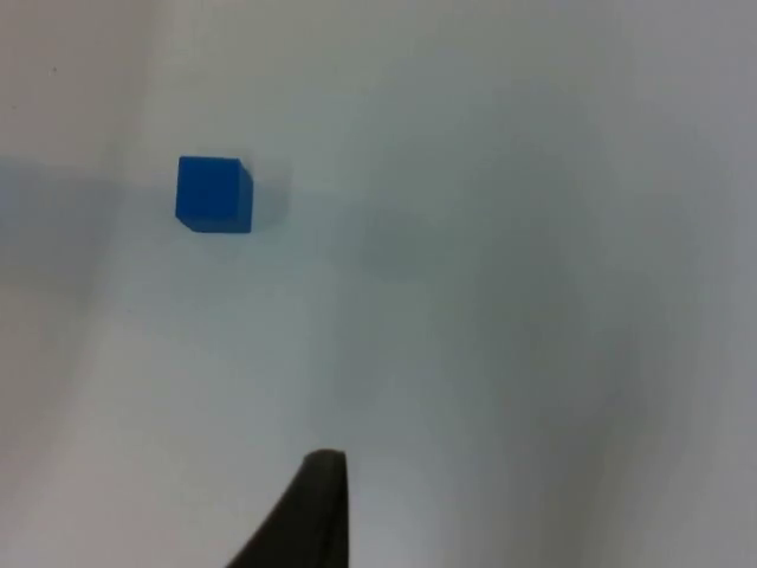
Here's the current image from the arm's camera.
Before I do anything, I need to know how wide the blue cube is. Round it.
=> 0.04m
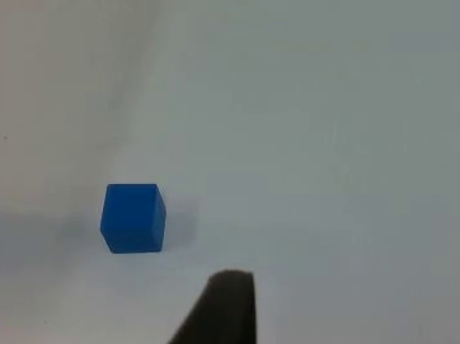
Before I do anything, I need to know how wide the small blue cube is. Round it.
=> 0.03m
